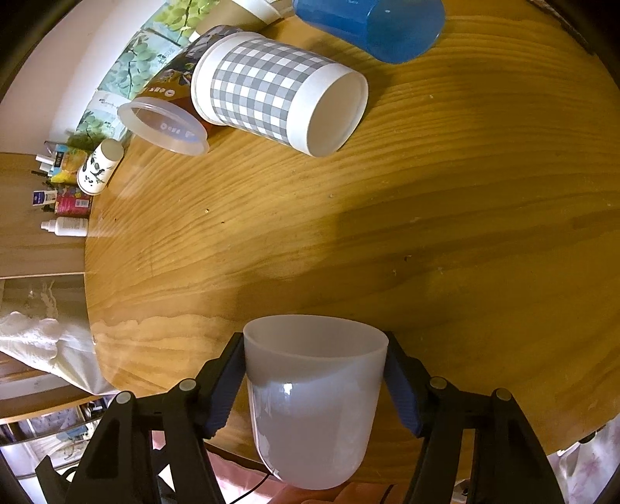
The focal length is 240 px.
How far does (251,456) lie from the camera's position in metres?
0.170

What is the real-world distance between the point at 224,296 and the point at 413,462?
7.13 inches

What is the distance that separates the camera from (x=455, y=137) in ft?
0.328

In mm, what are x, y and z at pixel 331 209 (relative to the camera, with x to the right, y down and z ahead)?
(10, -37, 131)

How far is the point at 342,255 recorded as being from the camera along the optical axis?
13.0 cm

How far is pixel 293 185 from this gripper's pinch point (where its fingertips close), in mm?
93

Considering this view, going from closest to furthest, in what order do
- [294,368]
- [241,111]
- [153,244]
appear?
[294,368] < [241,111] < [153,244]

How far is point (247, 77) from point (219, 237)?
0.373 ft

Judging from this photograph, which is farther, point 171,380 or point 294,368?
point 171,380

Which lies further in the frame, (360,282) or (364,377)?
(360,282)

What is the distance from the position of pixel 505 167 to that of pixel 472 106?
4.3 cm

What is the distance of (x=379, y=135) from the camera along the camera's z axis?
118mm

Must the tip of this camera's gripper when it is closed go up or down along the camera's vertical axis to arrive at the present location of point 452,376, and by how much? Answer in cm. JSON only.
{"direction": "down", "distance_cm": 2.0}

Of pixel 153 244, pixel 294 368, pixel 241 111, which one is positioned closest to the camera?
pixel 294 368

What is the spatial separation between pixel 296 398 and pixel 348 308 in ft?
0.207

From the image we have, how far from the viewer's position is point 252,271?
0.155 m

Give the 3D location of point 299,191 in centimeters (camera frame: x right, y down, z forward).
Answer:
(-0.9, -5.0, 13.9)

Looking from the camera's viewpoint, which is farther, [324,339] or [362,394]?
[324,339]

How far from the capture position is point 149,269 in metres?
0.212

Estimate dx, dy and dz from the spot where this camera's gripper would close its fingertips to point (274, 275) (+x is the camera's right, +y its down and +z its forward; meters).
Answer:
(-0.025, -0.036, 0.018)

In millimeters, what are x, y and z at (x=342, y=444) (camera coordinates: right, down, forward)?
(12, 72, 82)

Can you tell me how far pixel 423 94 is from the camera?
4.09 inches

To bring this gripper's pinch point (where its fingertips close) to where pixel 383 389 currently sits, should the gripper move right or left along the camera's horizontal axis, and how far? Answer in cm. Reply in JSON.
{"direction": "right", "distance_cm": 3.9}

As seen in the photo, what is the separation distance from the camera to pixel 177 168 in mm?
190

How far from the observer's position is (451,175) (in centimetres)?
10.4

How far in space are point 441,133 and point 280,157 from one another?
102 millimetres

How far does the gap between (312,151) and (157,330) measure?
0.232m
